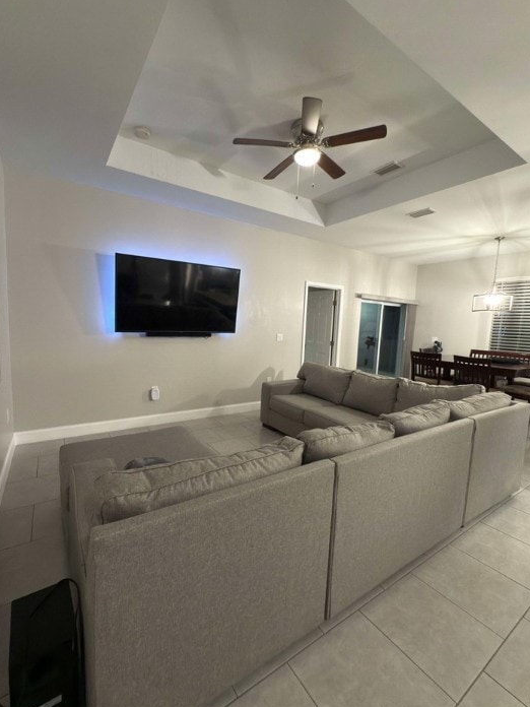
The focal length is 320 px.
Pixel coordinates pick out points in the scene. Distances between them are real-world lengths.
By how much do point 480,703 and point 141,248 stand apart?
431 cm

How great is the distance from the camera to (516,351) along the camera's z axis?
582cm

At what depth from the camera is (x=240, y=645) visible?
45.2 inches

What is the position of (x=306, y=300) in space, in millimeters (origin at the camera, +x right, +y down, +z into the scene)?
(691, -907, 5399)

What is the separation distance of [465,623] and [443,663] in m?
0.29

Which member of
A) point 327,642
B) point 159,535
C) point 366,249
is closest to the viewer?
point 159,535

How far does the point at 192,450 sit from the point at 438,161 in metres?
3.68

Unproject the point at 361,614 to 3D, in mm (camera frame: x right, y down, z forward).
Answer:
(478, 1290, 1580)

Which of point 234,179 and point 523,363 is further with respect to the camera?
point 523,363

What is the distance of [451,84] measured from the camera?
195cm

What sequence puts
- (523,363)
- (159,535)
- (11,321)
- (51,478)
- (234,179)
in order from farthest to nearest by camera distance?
(523,363), (234,179), (11,321), (51,478), (159,535)

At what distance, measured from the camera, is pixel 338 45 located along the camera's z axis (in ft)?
6.62

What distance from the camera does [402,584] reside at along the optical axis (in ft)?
5.82

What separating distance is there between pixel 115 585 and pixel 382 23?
101 inches

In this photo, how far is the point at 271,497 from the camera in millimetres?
1160

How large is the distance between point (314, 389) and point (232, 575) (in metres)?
3.01

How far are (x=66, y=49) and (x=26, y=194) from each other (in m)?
1.97

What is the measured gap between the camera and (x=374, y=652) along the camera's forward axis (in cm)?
139

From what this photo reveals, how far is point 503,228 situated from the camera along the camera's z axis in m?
4.45

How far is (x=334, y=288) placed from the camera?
5.78m

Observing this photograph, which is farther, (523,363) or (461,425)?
(523,363)

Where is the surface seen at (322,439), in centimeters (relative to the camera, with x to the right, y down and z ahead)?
(27, 40, 149)

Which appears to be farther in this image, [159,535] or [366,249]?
[366,249]
